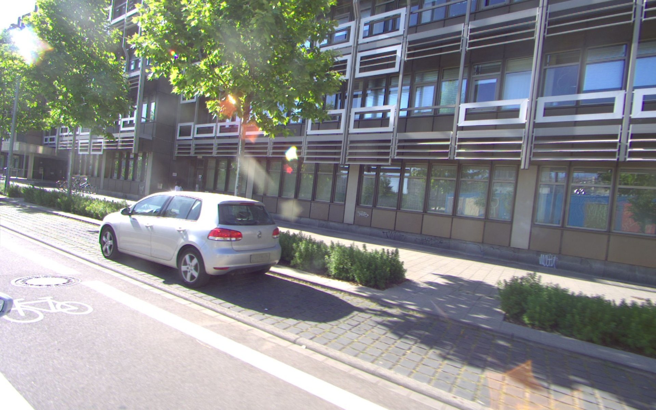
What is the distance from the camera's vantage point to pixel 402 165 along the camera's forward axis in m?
15.3

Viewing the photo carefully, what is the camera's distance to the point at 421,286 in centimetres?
722

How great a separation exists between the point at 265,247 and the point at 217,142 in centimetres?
1739

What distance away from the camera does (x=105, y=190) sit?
27.2 m

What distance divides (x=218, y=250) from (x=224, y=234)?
0.29 meters

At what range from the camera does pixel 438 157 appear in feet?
46.8

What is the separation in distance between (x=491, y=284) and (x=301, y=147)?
11701mm

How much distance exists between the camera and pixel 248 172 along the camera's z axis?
21165 mm

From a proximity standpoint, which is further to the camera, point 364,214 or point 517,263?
point 364,214

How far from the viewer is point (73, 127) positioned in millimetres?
14231

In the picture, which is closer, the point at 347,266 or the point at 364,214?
the point at 347,266

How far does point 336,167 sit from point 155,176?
45.3 feet

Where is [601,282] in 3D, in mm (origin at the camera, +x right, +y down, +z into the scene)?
(8114, 1951, 10042)

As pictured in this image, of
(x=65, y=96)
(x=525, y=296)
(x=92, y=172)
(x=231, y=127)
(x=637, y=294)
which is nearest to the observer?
(x=525, y=296)

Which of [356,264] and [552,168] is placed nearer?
[356,264]

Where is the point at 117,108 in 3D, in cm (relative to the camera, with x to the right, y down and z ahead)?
(-888, -427, 1414)

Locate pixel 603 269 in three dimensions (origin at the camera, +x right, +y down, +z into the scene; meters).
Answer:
(9.01, 1.74, 11.09)

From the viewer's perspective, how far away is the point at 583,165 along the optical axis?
37.7ft

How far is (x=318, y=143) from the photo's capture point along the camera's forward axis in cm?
1808

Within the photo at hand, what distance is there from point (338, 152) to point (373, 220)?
3.52m

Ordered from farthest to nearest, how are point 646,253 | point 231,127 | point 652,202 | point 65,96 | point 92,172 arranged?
point 92,172 > point 231,127 > point 652,202 > point 65,96 > point 646,253

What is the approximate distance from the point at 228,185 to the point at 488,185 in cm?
1603

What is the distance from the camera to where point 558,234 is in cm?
1178
